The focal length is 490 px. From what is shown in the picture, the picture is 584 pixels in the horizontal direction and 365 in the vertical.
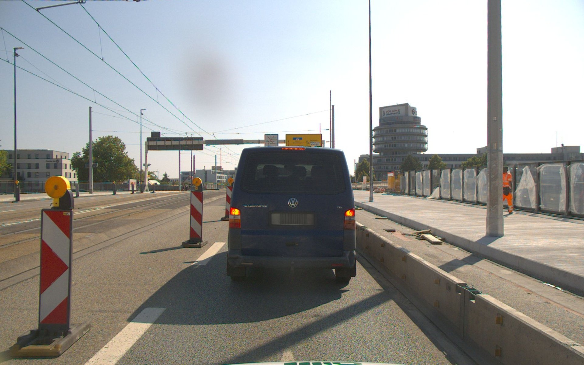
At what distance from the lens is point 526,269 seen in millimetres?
9071

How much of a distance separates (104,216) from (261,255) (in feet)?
39.6

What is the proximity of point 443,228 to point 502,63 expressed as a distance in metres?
4.61

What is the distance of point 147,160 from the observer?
79.2 metres

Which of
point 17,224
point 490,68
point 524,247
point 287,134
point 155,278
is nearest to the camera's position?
point 155,278

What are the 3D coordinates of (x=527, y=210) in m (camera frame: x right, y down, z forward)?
(8.89, 1.16, 18.94)

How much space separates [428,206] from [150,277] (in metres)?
17.9

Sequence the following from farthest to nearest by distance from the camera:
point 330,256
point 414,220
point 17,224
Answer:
point 414,220
point 17,224
point 330,256

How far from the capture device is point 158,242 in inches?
455

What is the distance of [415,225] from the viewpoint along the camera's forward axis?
661 inches

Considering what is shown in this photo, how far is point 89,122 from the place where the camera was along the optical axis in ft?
190

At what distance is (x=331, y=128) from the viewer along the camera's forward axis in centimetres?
5761

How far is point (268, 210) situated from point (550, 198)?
49.8ft

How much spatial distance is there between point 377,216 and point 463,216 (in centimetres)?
432

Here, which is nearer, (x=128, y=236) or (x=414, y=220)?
(x=128, y=236)

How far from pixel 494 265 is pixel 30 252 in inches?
340

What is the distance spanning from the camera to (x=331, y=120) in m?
57.6

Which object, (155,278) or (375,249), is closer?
(155,278)

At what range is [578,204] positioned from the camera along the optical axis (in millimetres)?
16420

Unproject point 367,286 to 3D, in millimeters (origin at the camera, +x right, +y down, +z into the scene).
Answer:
(1009, 1452, 6973)

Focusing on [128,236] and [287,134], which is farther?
[287,134]

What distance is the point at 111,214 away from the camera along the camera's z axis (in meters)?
17.8

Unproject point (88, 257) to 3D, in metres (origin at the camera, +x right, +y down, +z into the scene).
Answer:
(-3.94, 1.41, 9.28)
